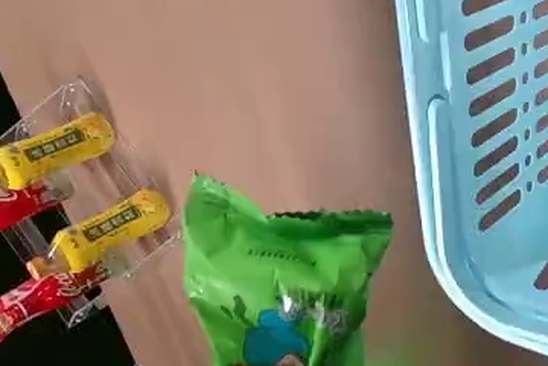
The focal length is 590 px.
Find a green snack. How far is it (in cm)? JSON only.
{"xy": [276, 282], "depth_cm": 14.6}
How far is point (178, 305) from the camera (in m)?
1.101
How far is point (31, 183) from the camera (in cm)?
99.2
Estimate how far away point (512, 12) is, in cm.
34.6
